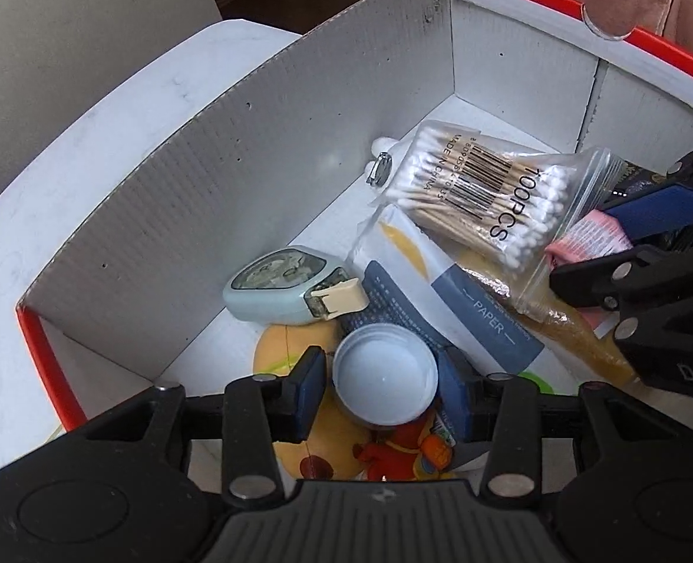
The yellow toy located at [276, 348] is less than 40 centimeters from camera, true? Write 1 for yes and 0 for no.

1

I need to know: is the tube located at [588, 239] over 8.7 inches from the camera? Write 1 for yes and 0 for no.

0

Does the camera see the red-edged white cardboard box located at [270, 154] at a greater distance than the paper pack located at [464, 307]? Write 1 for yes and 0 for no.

1

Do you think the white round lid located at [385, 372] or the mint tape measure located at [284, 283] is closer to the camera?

white round lid

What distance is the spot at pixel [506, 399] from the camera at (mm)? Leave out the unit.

90

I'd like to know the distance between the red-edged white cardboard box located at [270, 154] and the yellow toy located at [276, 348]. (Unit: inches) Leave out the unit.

3.7

